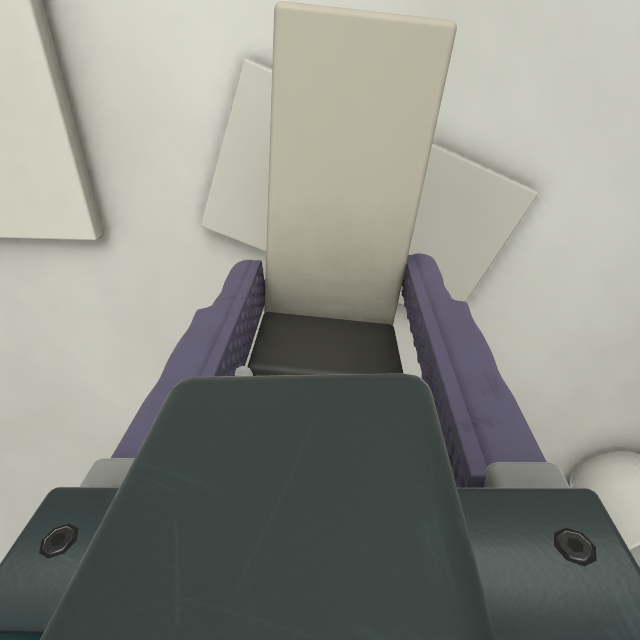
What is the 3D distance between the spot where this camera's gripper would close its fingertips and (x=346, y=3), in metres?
0.202

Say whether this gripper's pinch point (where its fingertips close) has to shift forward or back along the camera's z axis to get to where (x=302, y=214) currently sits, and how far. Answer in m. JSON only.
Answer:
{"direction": "back", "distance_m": 0.024}

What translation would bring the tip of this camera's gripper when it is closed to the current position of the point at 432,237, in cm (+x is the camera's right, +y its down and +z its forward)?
(8.0, -4.6, 15.8)

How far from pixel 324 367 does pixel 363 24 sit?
3.83 inches

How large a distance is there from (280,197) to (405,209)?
0.041 m

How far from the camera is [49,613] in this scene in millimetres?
51

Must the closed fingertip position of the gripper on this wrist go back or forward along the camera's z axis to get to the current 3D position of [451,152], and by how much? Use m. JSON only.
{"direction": "forward", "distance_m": 0.127}

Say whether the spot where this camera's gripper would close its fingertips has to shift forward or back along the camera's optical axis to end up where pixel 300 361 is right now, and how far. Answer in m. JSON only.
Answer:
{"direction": "back", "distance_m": 0.031}

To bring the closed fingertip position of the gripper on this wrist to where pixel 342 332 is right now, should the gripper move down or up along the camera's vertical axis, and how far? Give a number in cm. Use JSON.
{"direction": "down", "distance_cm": 2.1}

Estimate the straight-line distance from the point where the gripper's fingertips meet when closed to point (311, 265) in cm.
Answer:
1.7

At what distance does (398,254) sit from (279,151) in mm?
52

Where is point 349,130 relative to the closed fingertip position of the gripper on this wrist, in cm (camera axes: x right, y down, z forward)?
(0.4, -4.0, -3.8)

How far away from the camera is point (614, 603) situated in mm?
48

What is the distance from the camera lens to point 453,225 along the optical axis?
320 mm

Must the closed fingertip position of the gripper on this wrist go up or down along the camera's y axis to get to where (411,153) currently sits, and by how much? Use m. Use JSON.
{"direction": "up", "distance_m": 0.034}

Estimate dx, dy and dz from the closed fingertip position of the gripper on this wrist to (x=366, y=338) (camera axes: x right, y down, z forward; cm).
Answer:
(1.1, 2.3, -1.5)

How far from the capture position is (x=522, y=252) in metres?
0.341

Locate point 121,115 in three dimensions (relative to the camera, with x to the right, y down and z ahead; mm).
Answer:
(-140, -144, 303)

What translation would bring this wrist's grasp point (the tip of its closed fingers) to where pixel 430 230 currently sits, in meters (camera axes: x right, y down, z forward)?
(0.078, -0.050, 0.155)

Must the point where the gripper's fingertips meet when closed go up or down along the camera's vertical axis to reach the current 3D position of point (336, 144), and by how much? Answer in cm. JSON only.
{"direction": "up", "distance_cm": 3.7}
